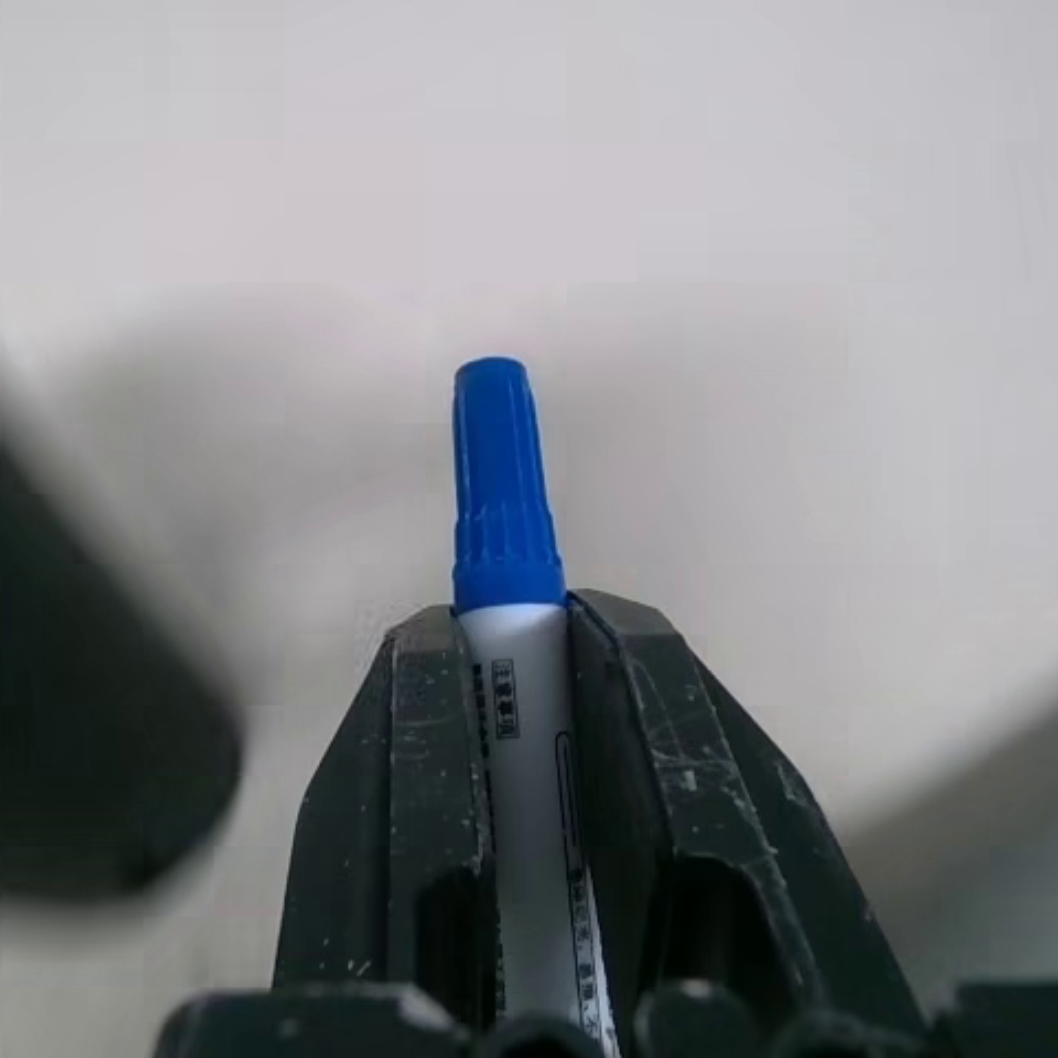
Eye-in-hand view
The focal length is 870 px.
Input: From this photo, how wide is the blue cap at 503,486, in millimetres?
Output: I'd say 10 mm.
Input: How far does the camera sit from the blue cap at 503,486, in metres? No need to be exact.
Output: Roughly 0.10 m from the viewpoint.
